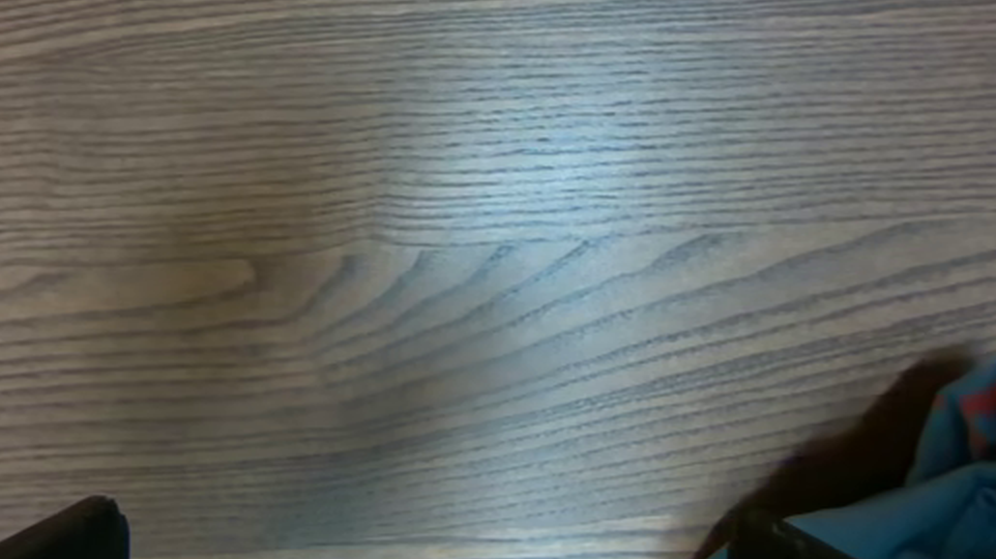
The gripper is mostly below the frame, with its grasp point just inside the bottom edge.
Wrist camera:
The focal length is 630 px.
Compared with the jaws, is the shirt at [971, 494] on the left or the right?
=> Right
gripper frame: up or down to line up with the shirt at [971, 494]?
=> Down
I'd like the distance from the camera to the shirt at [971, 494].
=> About 236 millimeters
